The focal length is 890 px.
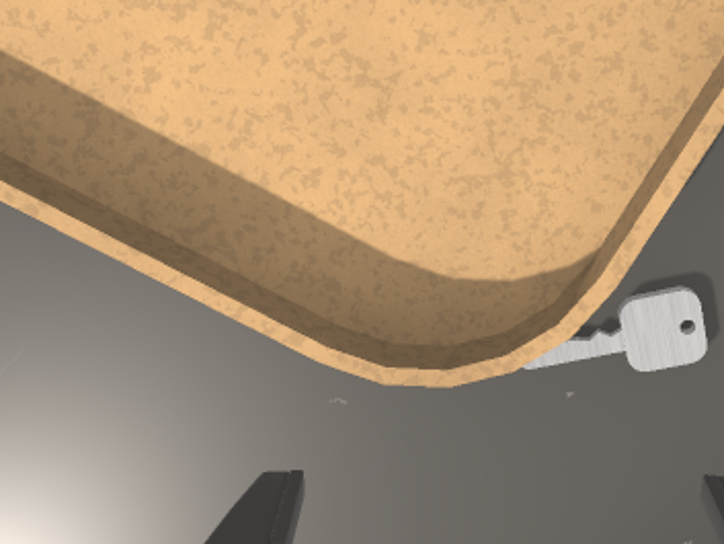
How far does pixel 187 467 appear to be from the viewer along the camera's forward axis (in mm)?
254

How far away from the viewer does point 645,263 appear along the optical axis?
8.53 inches

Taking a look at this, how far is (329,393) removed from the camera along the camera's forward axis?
9.47 inches

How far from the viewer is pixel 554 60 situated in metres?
0.200

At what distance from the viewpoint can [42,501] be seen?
0.264m

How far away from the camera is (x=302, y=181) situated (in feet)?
0.716

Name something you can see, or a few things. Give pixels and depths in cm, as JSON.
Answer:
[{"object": "key", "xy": [642, 333], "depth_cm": 22.0}]
